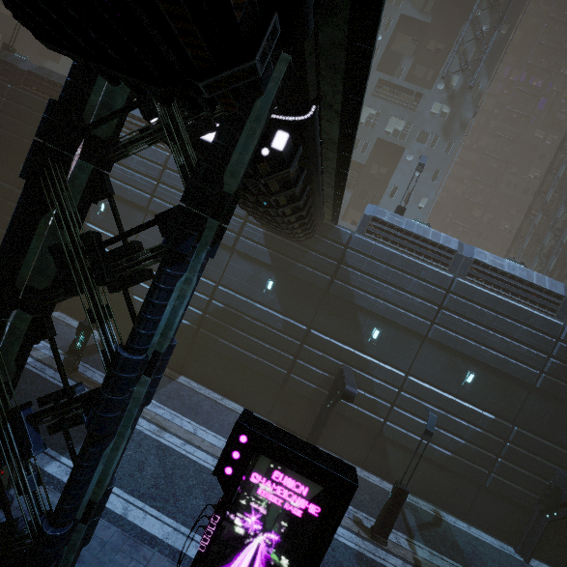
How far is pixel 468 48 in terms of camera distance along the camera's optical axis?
29.5m

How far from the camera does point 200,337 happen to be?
1863 centimetres

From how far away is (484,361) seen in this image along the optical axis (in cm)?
1646

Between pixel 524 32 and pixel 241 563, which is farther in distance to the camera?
pixel 524 32

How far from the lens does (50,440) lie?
10.8 meters

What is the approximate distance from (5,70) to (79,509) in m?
28.4

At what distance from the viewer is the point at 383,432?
17.2 meters

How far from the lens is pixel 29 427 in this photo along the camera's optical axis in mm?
4987

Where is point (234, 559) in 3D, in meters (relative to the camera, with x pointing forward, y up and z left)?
(5.52, -4.86, 0.86)

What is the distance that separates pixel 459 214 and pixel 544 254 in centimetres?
2240

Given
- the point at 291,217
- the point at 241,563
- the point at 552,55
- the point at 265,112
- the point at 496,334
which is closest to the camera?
the point at 265,112

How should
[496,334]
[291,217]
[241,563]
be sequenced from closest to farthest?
[241,563] → [291,217] → [496,334]

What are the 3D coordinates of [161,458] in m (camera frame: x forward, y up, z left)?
(12.12, -6.75, 4.70)

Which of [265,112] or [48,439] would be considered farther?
[48,439]

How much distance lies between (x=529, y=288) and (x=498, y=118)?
5035cm

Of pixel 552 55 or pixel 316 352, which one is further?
pixel 552 55

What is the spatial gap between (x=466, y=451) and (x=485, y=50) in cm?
3494

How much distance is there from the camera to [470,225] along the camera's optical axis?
169 ft

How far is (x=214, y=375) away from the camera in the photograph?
739 inches

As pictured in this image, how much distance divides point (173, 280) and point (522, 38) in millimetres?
75134

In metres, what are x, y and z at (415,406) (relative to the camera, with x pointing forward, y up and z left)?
(16.99, -6.73, -7.30)

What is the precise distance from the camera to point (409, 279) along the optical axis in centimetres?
1693

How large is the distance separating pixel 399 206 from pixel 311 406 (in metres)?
13.5
